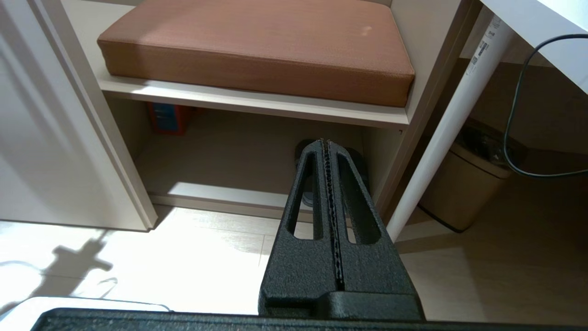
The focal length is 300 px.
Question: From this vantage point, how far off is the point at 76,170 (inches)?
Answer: 27.2 in.

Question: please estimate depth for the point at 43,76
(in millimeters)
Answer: 519 mm.

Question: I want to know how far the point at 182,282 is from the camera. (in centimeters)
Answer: 78.3 cm.

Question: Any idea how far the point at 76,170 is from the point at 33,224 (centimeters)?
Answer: 33.7 cm.

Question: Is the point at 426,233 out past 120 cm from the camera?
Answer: No.

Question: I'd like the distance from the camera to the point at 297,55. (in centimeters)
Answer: 61.4 cm.

